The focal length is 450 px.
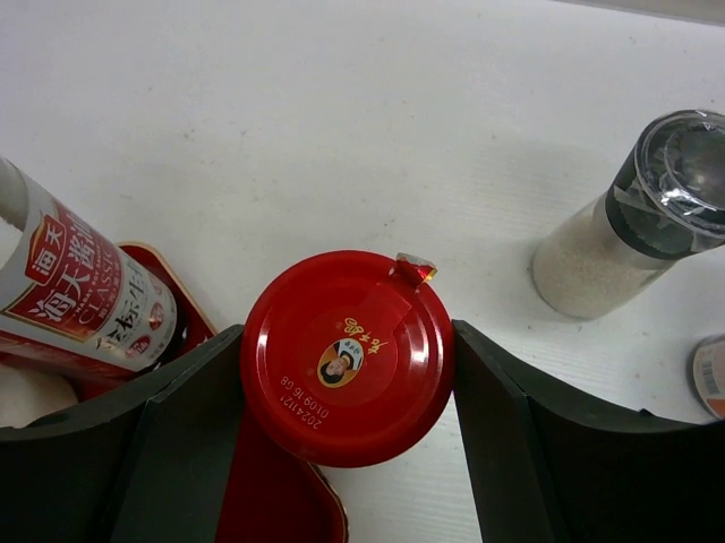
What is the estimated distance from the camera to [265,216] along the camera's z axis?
0.320m

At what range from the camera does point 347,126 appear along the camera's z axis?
349 mm

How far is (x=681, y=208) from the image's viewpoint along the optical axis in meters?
0.177

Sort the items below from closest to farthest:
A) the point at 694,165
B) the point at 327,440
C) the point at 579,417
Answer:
the point at 579,417, the point at 327,440, the point at 694,165

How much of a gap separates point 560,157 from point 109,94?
0.363 meters

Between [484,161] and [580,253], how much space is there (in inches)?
4.75

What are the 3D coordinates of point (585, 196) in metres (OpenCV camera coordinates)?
(0.163, -0.059, 0.327)

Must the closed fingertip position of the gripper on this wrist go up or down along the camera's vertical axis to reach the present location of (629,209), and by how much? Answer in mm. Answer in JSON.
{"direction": "up", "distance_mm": 48}

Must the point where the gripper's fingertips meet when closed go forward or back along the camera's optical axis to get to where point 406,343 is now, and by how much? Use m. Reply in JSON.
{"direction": "back", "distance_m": 0.019}

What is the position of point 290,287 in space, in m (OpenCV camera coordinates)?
(-0.023, 0.004, 0.136)

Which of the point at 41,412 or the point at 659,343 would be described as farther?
the point at 659,343

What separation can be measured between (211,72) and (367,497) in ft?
1.123

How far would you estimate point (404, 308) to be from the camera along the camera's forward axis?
13.5cm

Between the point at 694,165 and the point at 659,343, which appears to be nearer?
the point at 694,165

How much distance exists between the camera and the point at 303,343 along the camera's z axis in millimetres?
130

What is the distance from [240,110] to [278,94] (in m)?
0.033

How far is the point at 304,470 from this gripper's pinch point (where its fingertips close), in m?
0.148

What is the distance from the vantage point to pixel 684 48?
38.0 centimetres

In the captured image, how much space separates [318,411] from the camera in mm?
122

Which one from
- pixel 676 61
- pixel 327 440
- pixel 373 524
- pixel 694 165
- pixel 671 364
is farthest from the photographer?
pixel 676 61

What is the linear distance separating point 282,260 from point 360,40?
21.3cm

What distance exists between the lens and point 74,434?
0.199ft

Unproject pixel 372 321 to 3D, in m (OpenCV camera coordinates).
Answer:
(0.002, 0.014, 0.133)

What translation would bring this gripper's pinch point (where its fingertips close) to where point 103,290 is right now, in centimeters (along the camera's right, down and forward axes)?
(-10.7, -1.3, 4.1)

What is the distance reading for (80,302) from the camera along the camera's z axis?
178 millimetres

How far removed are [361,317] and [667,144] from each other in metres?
0.155

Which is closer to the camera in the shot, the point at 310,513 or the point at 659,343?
the point at 310,513
